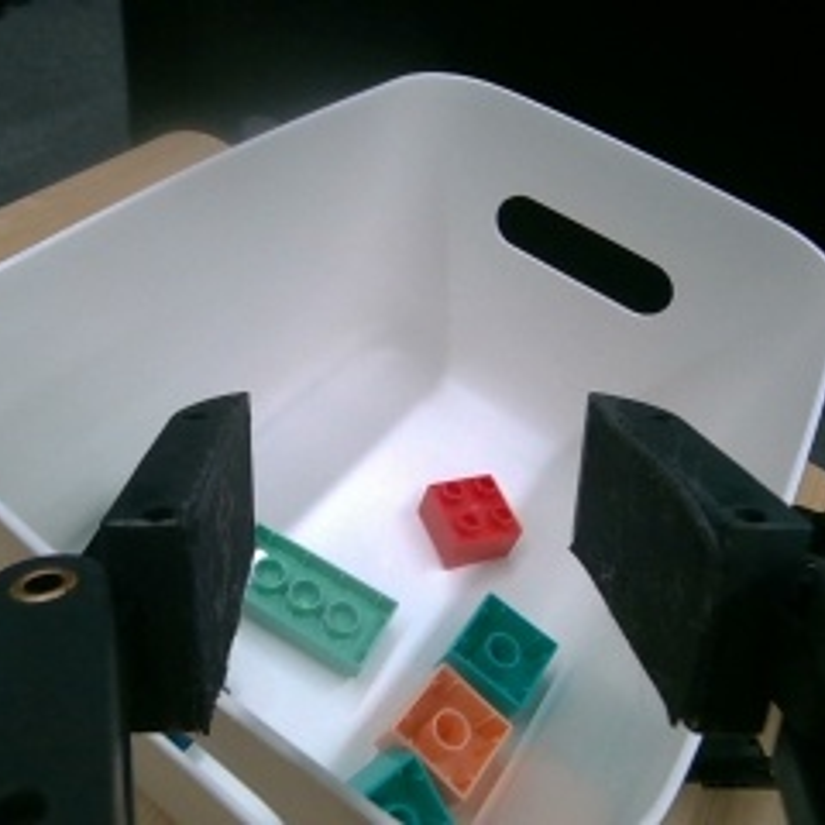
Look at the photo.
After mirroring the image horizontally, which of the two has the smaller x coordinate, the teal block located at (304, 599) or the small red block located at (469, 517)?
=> the small red block
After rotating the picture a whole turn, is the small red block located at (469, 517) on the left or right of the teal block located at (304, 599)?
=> right
